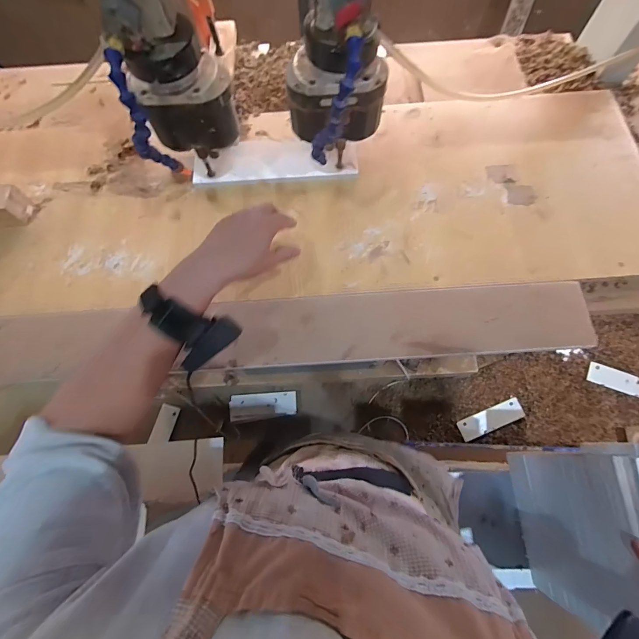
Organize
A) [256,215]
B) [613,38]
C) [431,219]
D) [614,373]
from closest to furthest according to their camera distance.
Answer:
[256,215]
[431,219]
[613,38]
[614,373]

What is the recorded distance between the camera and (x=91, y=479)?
0.26 metres

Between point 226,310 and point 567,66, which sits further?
point 567,66

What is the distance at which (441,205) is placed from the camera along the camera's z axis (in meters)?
0.55

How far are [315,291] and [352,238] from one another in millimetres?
105

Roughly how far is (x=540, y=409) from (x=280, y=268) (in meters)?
1.49

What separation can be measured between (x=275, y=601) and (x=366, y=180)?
54.7 cm

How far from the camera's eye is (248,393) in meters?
1.50

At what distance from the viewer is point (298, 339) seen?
490mm

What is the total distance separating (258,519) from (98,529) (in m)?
0.12

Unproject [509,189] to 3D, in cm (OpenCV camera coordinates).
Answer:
(30.9, -21.1, 55.9)

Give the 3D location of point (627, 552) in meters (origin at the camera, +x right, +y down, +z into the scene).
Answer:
(0.453, 0.343, 0.506)

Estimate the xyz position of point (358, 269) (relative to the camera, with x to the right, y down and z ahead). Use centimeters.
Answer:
(5.9, -7.5, 51.7)

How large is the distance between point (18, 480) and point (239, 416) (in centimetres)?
127.2

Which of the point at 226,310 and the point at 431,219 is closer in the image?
the point at 226,310

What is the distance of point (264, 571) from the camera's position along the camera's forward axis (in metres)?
0.22

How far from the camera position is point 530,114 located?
2.020ft

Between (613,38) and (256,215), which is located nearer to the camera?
(256,215)

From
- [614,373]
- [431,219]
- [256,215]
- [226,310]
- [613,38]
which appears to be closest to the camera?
[256,215]

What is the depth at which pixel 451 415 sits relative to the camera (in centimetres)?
150.3

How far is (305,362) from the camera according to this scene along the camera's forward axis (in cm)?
47.9

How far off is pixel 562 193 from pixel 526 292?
18.5 centimetres

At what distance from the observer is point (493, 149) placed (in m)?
0.60
